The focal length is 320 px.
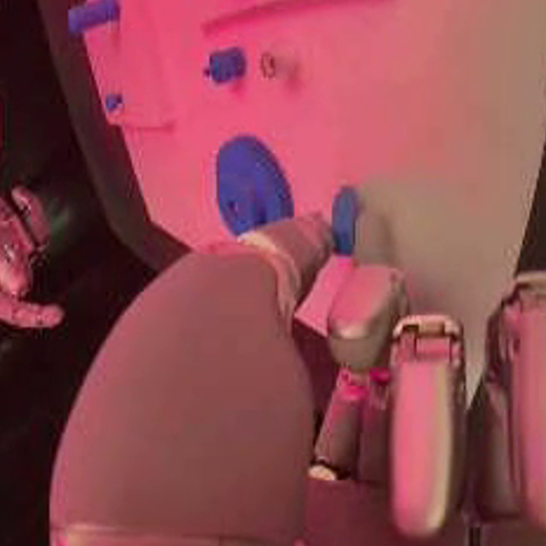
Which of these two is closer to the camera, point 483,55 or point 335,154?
point 483,55

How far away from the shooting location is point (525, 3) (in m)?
0.060

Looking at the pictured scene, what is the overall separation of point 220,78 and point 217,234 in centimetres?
12.4

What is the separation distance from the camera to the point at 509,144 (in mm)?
83

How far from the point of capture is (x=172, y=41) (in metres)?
0.181

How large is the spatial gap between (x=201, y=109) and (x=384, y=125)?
130 millimetres

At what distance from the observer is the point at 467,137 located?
0.305 ft

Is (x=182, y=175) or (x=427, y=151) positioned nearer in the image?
(x=427, y=151)

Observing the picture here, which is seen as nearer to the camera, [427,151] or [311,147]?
[427,151]

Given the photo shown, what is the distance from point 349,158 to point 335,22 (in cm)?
4.7

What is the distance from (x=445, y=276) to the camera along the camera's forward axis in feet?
0.411

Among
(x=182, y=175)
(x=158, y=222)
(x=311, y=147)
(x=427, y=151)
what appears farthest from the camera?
(x=158, y=222)

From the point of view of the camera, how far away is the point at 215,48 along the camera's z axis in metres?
0.162

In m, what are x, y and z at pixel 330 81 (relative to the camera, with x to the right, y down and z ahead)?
(0.023, -0.064, 0.123)

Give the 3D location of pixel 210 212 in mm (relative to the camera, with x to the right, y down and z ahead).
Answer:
(-51, -39, 256)

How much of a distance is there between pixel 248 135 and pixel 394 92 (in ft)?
0.301

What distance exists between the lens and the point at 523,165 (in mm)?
82

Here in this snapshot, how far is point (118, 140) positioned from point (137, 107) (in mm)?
128

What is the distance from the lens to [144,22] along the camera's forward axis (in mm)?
187

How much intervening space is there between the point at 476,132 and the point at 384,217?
0.163ft

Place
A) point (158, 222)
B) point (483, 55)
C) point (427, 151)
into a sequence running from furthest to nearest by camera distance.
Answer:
point (158, 222), point (427, 151), point (483, 55)

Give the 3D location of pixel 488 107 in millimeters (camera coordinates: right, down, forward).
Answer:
(68, -44, 83)

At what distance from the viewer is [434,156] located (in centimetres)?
10.6
